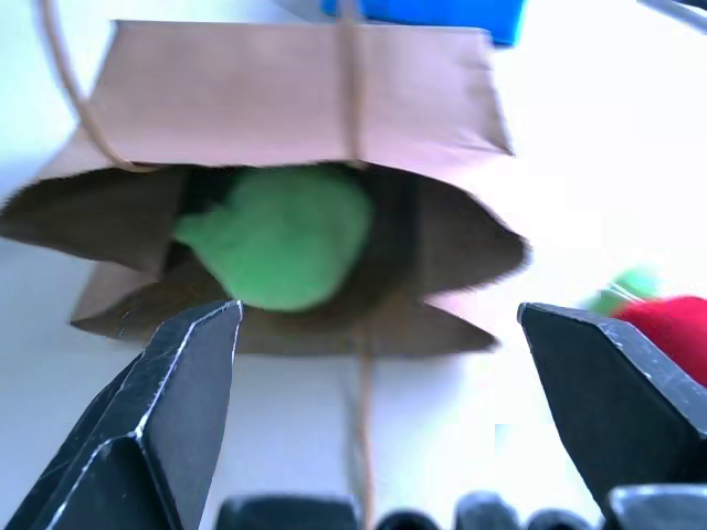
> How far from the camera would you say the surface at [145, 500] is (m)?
0.060
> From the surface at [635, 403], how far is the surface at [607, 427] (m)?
0.009
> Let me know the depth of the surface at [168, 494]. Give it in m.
0.061
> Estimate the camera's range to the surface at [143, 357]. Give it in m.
0.069
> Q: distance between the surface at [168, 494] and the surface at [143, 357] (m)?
0.021
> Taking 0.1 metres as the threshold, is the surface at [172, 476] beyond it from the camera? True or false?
false
